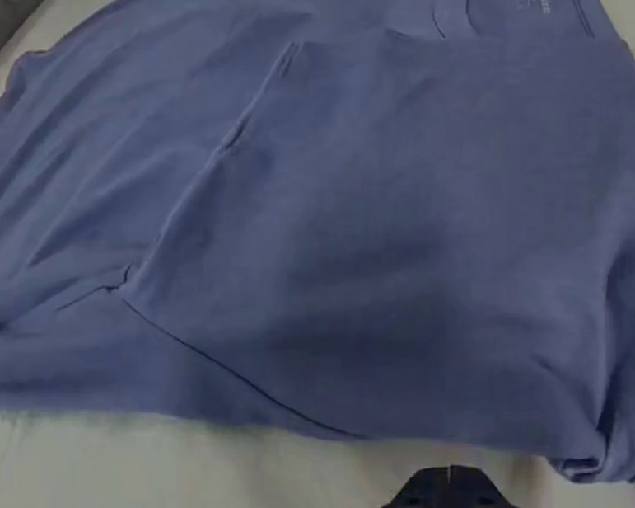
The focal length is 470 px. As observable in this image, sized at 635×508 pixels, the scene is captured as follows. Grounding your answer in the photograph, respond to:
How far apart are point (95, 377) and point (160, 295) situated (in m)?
0.052

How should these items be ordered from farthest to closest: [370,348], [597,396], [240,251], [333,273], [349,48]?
[349,48] > [240,251] > [333,273] > [370,348] > [597,396]

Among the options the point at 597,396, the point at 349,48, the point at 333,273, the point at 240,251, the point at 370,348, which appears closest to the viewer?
the point at 597,396

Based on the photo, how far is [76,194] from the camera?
284 mm

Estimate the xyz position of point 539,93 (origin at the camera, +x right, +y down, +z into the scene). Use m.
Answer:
(0.089, -0.069, 0.172)

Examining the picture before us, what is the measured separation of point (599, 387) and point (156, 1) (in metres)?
0.521

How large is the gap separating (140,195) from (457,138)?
170 mm

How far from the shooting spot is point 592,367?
0.372 ft

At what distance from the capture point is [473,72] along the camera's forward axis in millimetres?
195

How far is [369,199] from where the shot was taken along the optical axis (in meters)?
0.178

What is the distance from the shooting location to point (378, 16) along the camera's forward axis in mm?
258

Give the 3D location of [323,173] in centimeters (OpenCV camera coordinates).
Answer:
(0.2, -3.4, 19.7)

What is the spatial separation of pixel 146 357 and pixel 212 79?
18.5cm

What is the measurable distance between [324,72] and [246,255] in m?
0.108

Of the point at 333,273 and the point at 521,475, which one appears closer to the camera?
the point at 521,475

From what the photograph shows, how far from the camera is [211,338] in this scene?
0.580ft

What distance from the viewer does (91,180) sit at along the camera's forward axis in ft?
0.935

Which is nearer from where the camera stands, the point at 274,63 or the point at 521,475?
the point at 521,475

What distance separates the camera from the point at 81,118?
0.365 m

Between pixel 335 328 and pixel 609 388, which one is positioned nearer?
pixel 609 388

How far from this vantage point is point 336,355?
0.152m

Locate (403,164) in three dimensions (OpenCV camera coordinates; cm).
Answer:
(3.3, -3.6, 18.2)
